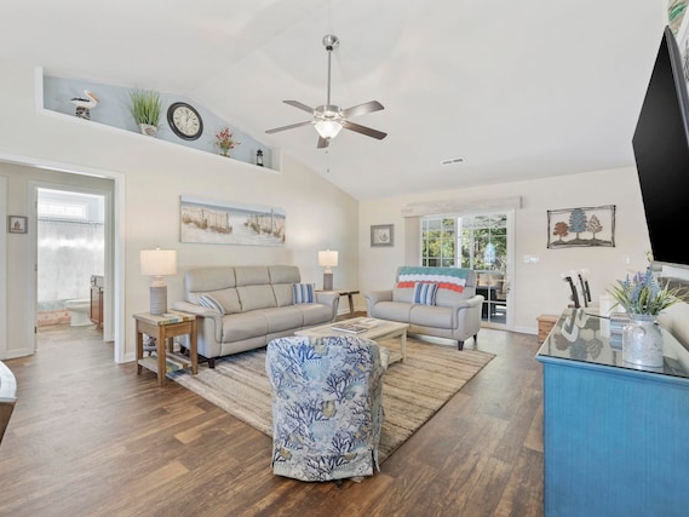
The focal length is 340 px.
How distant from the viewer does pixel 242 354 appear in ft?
12.7

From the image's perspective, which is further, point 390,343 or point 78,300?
point 78,300

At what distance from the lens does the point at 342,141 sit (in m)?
4.96

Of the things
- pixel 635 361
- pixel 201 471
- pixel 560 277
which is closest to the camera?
pixel 635 361

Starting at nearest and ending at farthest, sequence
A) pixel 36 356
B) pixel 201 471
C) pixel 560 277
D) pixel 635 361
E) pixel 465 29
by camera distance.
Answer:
pixel 635 361, pixel 201 471, pixel 465 29, pixel 36 356, pixel 560 277

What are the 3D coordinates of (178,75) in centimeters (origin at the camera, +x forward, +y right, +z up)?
(367, -185, 203)

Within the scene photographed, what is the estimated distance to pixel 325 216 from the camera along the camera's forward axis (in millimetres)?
6206

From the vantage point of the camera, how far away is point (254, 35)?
10.0 feet

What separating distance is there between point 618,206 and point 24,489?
6165mm

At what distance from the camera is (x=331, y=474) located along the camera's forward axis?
5.71 ft

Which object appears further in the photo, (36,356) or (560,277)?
(560,277)

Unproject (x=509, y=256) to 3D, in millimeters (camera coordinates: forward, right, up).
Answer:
(5311, 2534, 36)

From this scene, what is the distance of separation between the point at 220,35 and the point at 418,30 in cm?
175

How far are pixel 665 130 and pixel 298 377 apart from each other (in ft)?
5.96

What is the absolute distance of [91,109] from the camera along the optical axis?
3509 mm

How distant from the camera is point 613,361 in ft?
4.24

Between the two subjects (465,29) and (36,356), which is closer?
(465,29)

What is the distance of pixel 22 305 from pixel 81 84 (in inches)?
99.8

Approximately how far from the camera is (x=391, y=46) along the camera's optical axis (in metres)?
3.11

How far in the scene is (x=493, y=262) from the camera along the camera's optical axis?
5.55 m

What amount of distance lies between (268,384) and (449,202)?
4.19 metres

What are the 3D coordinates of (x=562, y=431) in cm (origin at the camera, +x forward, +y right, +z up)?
(131, 82, -66)

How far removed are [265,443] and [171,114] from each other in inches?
157
